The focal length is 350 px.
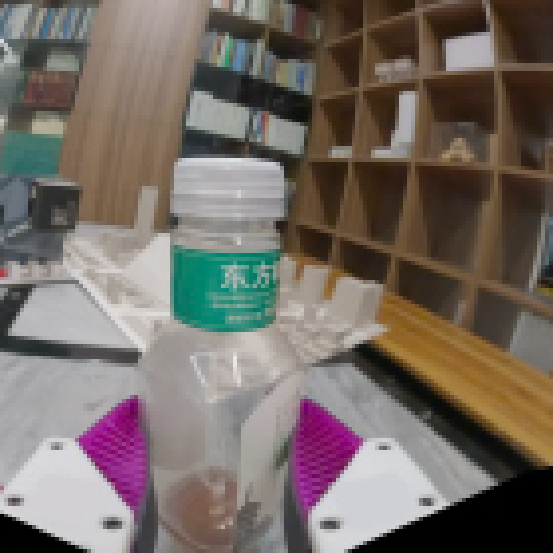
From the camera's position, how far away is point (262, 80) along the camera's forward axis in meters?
2.316

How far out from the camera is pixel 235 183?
9.8 centimetres

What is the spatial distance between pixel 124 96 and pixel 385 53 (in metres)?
1.836

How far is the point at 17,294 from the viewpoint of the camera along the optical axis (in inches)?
19.41

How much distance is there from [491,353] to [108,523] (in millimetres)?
1302

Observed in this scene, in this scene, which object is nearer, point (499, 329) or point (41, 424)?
point (41, 424)

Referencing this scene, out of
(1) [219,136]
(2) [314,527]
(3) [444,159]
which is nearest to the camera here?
(2) [314,527]

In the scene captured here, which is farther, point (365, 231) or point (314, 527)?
point (365, 231)

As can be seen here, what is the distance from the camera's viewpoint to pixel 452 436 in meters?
0.390

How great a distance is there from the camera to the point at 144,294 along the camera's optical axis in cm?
64.9

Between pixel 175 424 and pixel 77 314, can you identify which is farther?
pixel 77 314

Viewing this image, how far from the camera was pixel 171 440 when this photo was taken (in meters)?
0.102

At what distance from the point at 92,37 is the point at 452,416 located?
8.608 ft

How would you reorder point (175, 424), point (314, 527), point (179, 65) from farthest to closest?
point (179, 65), point (175, 424), point (314, 527)

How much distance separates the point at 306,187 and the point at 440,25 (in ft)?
5.344

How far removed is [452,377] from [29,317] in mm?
939

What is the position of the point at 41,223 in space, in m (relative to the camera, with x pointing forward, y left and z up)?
(0.538, 0.440, 0.099)

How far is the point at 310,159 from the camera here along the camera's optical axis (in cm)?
250.2

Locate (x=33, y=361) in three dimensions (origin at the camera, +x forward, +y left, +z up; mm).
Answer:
(337, 291, -110)

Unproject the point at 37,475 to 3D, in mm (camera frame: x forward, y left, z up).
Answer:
(66, 63, -58)

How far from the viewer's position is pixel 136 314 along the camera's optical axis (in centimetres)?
56.0

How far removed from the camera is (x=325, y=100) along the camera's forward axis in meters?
2.366

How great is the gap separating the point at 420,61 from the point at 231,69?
4.348 ft
